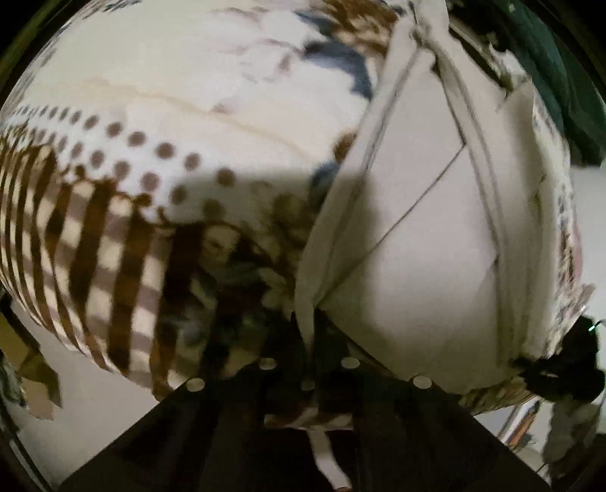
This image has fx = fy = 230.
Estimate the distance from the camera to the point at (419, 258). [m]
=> 0.133 m
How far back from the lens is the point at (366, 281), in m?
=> 0.128 m
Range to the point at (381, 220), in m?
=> 0.125 m
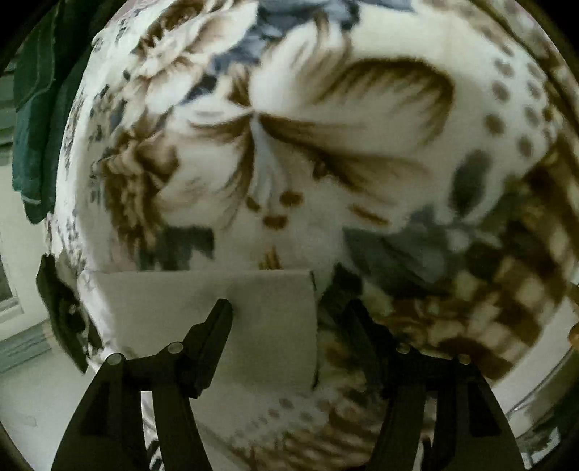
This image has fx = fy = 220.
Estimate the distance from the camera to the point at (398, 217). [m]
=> 0.073 m
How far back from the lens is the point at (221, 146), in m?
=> 0.090 m
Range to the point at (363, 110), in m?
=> 0.065 m
